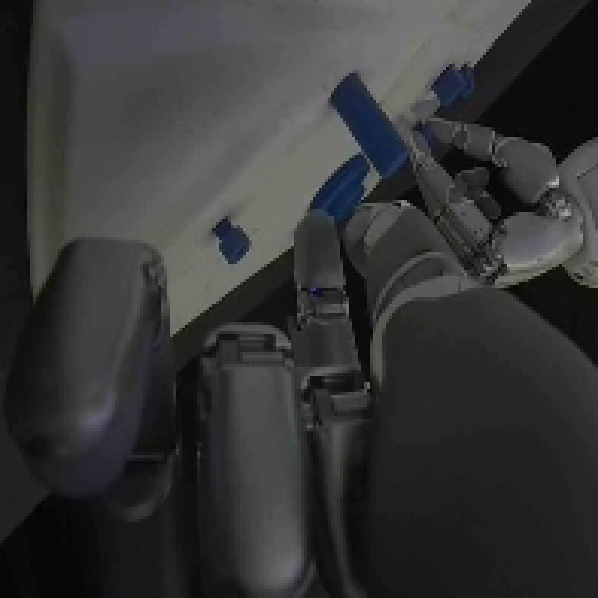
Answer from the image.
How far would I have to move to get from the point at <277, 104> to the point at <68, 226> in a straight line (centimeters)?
roughly 8.6 centimetres
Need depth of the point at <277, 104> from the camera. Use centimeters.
roughly 15.9 centimetres
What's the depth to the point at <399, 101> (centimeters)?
roughly 26.9 centimetres
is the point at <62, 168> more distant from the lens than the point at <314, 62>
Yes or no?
no
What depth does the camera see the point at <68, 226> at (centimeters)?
roughly 11.3 centimetres
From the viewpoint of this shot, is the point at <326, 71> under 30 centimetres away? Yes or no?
yes
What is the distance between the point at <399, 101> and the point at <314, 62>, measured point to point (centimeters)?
roughly 13.7 centimetres
